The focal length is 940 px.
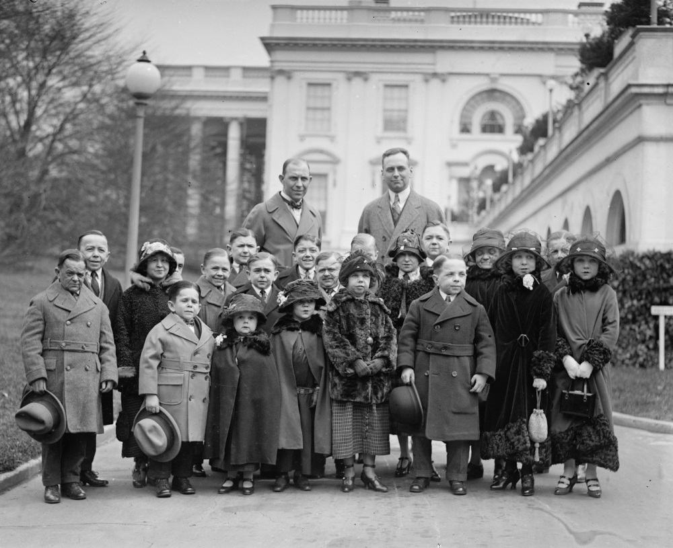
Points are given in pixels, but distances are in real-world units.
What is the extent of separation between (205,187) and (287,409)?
33.1 m

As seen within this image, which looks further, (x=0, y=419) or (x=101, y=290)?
(x=0, y=419)

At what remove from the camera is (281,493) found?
7.16m

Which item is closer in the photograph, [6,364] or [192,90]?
[6,364]

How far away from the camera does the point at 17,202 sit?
2286 centimetres

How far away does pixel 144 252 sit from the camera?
7688 mm

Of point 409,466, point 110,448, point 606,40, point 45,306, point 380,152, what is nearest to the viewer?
point 45,306

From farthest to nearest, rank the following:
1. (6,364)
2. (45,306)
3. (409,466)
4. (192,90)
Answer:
1. (192,90)
2. (6,364)
3. (409,466)
4. (45,306)

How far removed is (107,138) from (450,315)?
2491cm

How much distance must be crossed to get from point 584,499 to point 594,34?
2542 cm

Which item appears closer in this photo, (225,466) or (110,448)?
(225,466)

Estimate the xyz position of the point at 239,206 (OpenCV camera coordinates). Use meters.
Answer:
(-4.59, -3.20, 44.56)

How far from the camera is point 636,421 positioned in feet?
35.7

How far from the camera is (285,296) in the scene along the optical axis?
757 cm

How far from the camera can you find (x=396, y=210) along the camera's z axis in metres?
9.05

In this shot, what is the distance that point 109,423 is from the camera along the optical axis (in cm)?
754

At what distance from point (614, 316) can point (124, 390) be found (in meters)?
3.91

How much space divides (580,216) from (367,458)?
51.2ft

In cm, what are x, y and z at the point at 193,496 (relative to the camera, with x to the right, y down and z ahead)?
(-108, 168, 705)

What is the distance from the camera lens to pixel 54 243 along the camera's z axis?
2733cm

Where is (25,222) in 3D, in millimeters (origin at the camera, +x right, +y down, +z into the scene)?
(-7549, -1259, 22766)

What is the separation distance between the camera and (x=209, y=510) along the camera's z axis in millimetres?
6516

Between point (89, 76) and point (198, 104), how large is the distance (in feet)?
120
